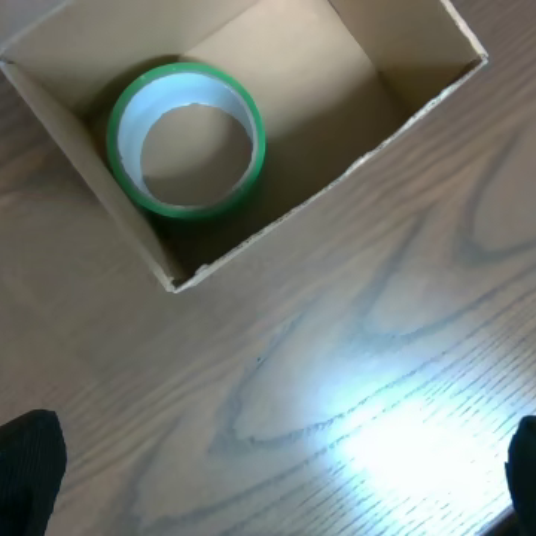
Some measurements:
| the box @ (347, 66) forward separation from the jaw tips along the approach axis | 28.6 cm |
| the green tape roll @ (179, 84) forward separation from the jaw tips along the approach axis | 23.4 cm |
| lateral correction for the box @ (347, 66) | Right |
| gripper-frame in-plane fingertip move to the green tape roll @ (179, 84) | Left 6.1 cm / up 4.5 cm |
